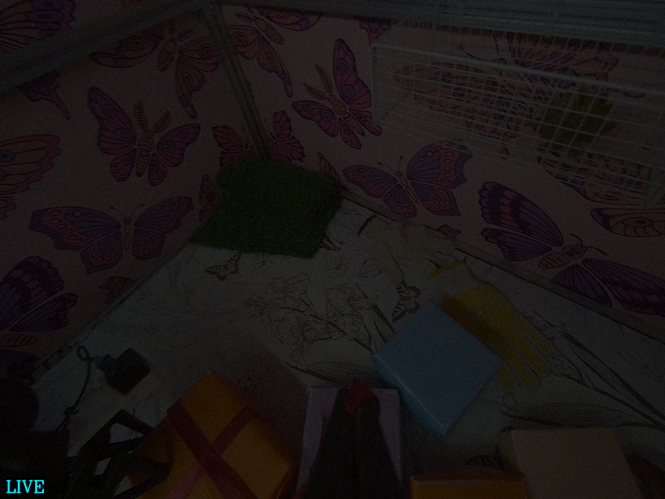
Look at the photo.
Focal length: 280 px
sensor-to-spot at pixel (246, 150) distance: 85.3 cm
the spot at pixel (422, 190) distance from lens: 59.6 cm
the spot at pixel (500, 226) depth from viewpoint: 52.7 cm
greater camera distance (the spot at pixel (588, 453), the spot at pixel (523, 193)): The spot at pixel (523, 193)
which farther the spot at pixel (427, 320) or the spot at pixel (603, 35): The spot at pixel (427, 320)
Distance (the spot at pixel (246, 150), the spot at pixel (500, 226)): 70.9 cm
